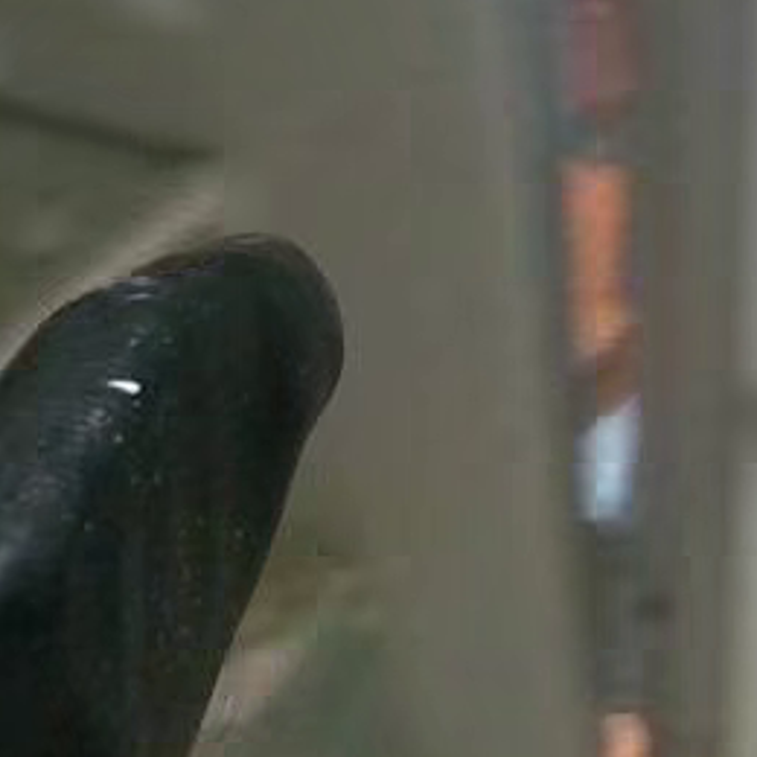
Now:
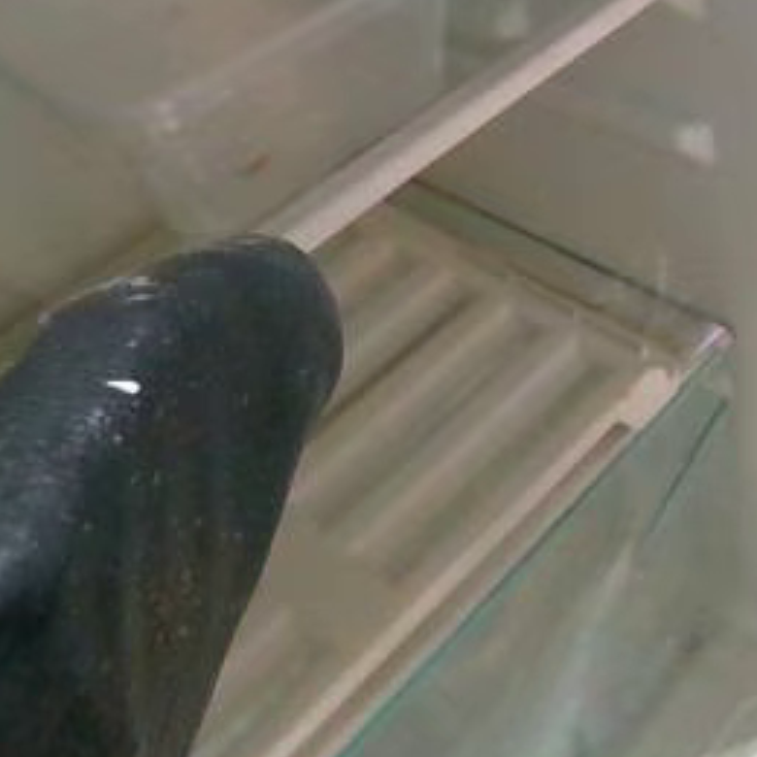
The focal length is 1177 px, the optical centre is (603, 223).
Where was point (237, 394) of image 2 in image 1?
on the gripper
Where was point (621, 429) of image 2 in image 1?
hidden
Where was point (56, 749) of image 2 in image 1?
on the gripper
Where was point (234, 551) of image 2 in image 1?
on the gripper
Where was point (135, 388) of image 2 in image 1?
on the gripper
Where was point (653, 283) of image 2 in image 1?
hidden
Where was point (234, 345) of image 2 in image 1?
on the gripper
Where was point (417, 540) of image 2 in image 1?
out of view
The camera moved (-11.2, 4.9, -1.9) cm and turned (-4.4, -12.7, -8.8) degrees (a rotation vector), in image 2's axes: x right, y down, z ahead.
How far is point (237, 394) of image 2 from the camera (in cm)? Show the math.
Same point in image 1: it moves with the camera, so can't triangulate
Depth by eye: about 8.3 cm
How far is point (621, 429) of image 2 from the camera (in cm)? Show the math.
Same point in image 1: hidden, so can't triangulate
Depth by eye: about 46.4 cm
